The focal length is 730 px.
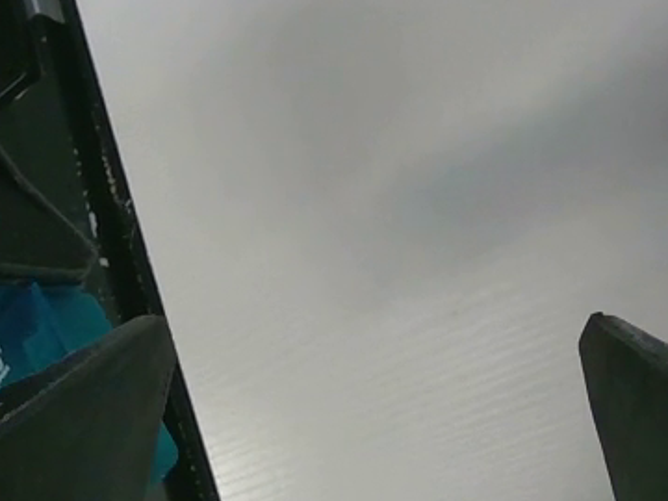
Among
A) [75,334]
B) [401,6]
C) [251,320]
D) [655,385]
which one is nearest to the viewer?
[655,385]

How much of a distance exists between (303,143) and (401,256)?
0.079 m

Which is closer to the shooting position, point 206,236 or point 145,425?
point 145,425

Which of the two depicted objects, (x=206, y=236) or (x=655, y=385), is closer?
(x=655, y=385)

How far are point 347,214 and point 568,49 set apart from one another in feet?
0.404

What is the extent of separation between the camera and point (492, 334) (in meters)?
0.304

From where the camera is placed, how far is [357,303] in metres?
0.338

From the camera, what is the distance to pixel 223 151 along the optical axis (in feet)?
1.270

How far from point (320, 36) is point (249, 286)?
13.0 centimetres

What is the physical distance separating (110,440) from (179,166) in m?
0.297

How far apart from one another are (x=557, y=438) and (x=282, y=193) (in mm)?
174

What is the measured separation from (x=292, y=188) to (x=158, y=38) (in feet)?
0.435

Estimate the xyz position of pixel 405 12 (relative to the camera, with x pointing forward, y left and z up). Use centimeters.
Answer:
(34.0, -3.4, 11.2)

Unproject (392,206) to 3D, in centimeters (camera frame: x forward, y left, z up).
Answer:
(33.3, -2.7, 2.0)

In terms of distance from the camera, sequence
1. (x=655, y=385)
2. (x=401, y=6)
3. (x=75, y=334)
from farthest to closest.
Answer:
(x=401, y=6), (x=75, y=334), (x=655, y=385)

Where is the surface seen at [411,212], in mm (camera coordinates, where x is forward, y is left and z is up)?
(328, -35, 17)

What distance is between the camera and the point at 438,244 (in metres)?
0.320

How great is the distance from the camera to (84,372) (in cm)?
11.2

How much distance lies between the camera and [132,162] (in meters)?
0.420

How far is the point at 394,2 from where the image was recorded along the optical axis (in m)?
0.344

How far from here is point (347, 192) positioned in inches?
13.63

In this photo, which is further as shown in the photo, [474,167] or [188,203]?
[188,203]

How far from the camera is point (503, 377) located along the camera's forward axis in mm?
299
